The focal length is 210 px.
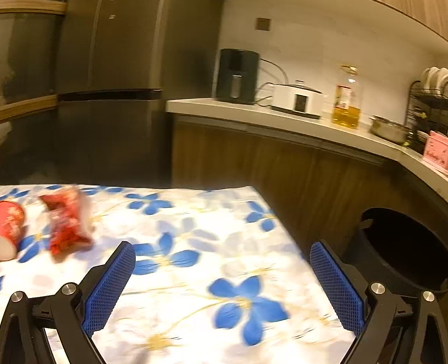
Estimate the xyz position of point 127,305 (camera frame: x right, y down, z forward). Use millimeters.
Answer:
(-105, 134, 187)

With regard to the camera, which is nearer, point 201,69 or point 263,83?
point 201,69

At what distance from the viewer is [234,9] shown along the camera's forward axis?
105.1 cm

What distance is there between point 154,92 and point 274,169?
0.557 m

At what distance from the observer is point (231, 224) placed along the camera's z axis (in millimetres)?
387

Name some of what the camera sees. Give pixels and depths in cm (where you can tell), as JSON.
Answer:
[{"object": "crumpled red wrapper", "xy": [67, 224], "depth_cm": 21.6}, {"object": "red paper cup", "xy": [6, 231]}, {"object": "floral tablecloth", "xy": [189, 271], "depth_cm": 25.2}, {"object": "grey fridge", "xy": [114, 74], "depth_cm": 70.8}]

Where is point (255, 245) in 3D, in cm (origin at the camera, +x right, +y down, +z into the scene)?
(5.2, 10.4, 33.7)

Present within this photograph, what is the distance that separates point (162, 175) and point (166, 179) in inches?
2.04

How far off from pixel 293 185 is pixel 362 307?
80.8cm

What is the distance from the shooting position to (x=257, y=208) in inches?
17.52

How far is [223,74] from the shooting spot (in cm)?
100.4

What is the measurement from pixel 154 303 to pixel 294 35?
1.421 meters

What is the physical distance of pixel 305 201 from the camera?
0.839 m

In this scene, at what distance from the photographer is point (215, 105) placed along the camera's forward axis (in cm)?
81.1

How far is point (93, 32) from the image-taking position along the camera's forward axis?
652 mm

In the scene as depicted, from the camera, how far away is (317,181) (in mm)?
793

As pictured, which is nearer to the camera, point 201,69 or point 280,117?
point 280,117

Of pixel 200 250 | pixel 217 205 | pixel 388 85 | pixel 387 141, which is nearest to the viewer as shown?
pixel 200 250
